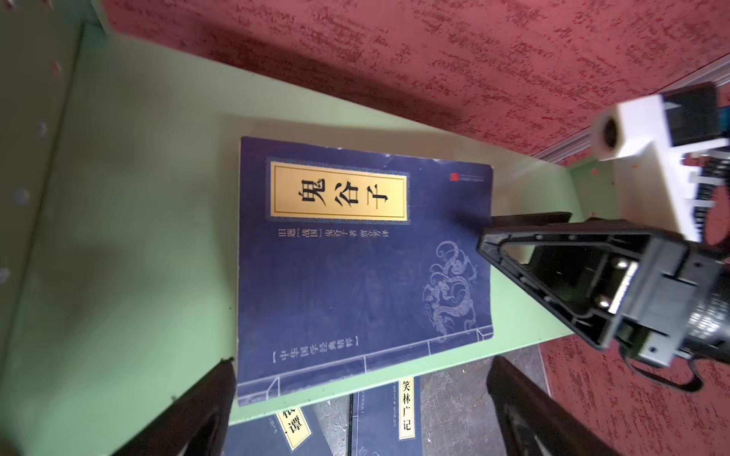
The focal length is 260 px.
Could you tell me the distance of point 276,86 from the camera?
18.3cm

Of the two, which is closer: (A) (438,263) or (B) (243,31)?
(A) (438,263)

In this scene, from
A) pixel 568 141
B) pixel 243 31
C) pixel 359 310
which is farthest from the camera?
pixel 568 141

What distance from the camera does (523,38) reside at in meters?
0.363

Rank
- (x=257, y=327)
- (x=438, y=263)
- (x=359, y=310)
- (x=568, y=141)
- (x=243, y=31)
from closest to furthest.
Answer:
(x=257, y=327) < (x=359, y=310) < (x=438, y=263) < (x=243, y=31) < (x=568, y=141)

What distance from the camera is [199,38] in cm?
32.6

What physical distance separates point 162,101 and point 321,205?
0.107 meters

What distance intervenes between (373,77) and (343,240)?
34.1cm

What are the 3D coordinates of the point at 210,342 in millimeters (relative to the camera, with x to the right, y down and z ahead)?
(-81, 58, 137)

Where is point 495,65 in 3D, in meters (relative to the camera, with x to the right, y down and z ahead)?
(0.209, -0.237, 0.403)

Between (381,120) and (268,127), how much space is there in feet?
0.317

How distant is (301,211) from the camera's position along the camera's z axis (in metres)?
0.147

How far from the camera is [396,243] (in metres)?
0.170

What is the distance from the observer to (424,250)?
0.585 ft

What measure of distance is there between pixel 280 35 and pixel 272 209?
0.966 ft

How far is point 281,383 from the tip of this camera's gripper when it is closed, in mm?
59

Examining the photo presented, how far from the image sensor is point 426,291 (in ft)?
0.576

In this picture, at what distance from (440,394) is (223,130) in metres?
0.544

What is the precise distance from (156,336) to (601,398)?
88.0 cm

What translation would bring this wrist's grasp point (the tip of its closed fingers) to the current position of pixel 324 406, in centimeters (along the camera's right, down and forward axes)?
(-5.7, 20.9, 30.3)

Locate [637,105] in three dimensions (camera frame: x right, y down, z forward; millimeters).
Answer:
(166, -68, 154)

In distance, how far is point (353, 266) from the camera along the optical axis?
155 mm

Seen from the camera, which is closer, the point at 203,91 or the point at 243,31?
the point at 203,91

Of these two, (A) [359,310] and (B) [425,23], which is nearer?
(A) [359,310]

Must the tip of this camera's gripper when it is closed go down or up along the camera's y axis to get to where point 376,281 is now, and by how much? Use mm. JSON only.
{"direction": "up", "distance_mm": 19}

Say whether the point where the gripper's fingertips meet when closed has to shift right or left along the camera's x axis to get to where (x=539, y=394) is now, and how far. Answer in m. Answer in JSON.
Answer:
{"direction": "right", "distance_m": 0.051}

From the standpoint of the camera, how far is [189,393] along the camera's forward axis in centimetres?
7.6
